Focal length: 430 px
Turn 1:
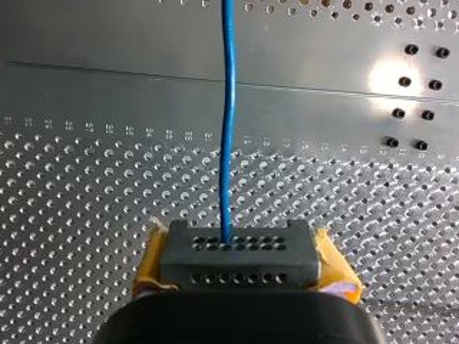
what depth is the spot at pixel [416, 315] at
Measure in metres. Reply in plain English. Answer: Estimated at 0.500 m.
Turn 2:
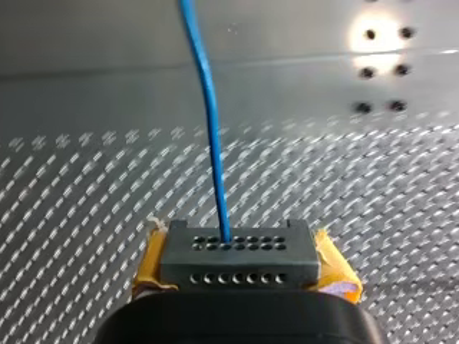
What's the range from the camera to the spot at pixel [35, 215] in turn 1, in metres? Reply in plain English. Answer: I'd say 0.465 m.
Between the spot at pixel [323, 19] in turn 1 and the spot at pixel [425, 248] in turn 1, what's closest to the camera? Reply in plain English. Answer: That would be the spot at pixel [323, 19] in turn 1.
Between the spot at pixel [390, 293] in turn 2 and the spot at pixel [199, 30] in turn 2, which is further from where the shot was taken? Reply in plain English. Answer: The spot at pixel [390, 293] in turn 2, by depth.
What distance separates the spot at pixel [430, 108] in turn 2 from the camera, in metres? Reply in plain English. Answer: The spot at pixel [430, 108] in turn 2 sits about 0.390 m away.
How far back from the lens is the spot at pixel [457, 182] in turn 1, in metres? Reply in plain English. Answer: It's 0.455 m away.
